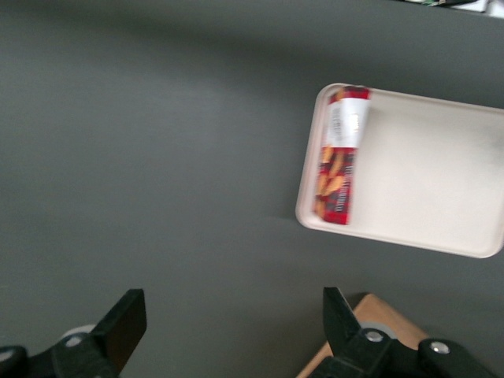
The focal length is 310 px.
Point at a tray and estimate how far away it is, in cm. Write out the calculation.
Location: (429, 171)
Endpoints: (396, 242), (421, 97)
Size in the image = √((421 - 396)² + (242 - 97)²) = 147 px
True size ≈ 26.6 cm
Distance from the camera = focal length × true size / size in the image = 310 × 26.6 / 147 = 56.1 cm
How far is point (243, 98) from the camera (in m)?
0.56
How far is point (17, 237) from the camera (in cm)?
62.3
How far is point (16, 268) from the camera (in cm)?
63.1
